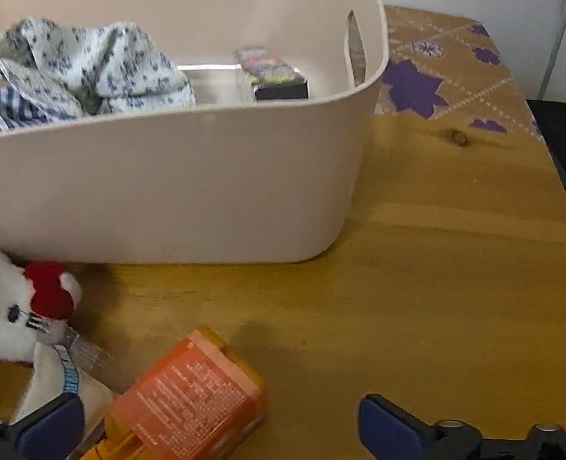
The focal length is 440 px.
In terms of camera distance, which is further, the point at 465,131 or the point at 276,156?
the point at 465,131

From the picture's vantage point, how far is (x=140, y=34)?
0.243 metres

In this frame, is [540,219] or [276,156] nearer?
[276,156]

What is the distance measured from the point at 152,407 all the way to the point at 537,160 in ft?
0.961

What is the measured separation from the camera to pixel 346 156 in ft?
0.529

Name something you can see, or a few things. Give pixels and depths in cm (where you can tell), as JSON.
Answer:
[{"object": "bin", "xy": [123, 188], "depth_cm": 16.7}, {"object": "orange box", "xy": [183, 419], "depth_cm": 14.3}, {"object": "plush", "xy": [64, 384]}]

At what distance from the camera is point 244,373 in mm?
155

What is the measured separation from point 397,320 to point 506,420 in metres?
0.078

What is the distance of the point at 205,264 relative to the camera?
227 millimetres

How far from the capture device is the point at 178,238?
200 millimetres

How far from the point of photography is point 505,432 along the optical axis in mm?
182

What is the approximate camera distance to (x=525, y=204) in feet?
0.845

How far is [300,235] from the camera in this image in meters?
0.202

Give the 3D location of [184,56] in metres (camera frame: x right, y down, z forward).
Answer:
(-0.073, -0.136, 0.319)

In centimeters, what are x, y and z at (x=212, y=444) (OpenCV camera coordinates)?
(-2.4, 7.5, 14.1)

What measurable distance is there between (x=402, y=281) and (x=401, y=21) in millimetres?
278

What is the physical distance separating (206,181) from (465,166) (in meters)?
0.185
